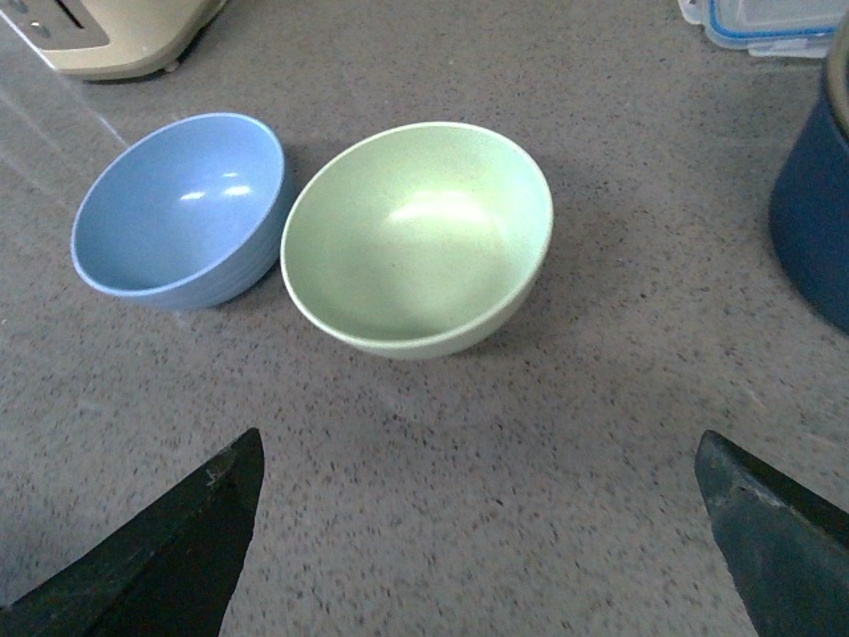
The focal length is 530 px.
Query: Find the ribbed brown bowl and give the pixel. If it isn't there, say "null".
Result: null
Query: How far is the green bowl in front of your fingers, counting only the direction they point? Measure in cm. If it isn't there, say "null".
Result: 21 centimeters.
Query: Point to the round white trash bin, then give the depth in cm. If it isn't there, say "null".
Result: null
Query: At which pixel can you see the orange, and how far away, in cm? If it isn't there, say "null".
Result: null
